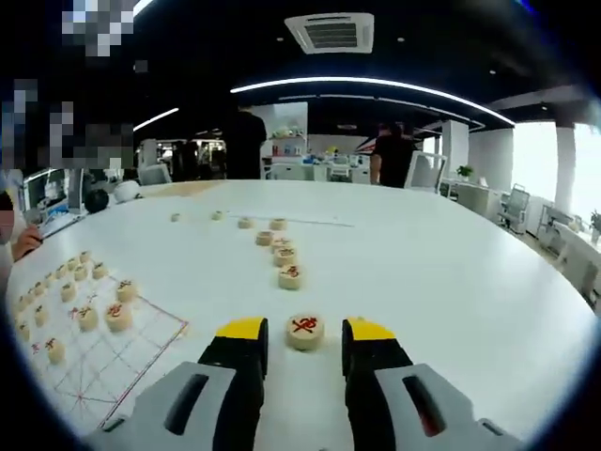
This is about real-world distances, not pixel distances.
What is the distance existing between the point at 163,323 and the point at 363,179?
300.6 cm

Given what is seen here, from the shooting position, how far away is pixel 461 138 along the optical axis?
3.890 metres

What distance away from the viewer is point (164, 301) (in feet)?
0.465

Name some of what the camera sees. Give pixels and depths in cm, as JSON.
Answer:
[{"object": "white table", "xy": [452, 282], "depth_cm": 17.0}]

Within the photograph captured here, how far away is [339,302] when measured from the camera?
16.0 cm

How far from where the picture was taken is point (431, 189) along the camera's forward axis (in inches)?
52.54

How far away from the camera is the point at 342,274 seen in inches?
7.88

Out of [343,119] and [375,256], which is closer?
[375,256]

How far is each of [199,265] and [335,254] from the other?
6.56 inches

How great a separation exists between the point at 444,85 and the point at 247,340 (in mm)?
4864

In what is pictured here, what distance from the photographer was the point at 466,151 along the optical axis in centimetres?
393.8

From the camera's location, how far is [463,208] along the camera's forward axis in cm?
52.8

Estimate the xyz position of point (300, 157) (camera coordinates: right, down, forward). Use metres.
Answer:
(-0.074, -1.387, 3.756)

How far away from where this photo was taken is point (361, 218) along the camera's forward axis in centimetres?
38.5

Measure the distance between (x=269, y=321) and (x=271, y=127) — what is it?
4.335 metres

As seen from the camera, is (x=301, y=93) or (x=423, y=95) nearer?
(x=423, y=95)

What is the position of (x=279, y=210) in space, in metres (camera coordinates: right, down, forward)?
(-0.052, -0.036, 0.423)

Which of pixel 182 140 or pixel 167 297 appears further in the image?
pixel 182 140
